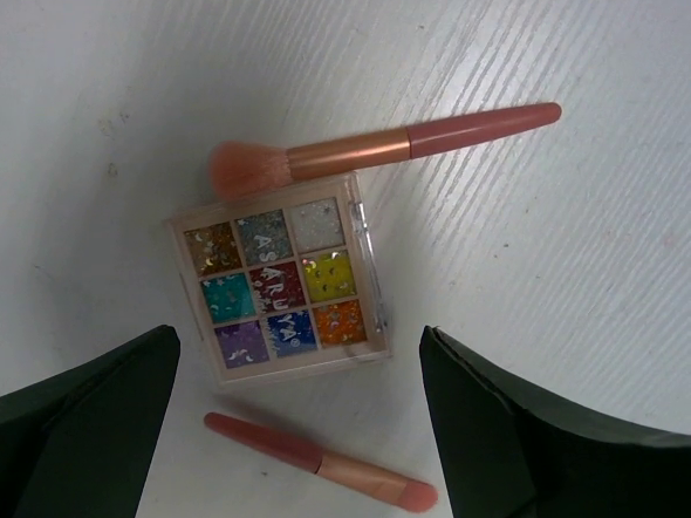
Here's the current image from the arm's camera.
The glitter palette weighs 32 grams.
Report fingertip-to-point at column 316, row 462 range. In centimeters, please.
7.2 centimeters

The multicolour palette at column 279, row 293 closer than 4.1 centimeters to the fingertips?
yes

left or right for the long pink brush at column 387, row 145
right

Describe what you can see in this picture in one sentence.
A clear-lidded palette of nine glittery colours lies on a white surface between two pink makeup brushes, with two dark gripper fingers at the lower edges of the view.

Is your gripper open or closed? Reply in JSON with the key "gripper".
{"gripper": "open"}

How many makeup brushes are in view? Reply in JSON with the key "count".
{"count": 2}

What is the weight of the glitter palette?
32 grams

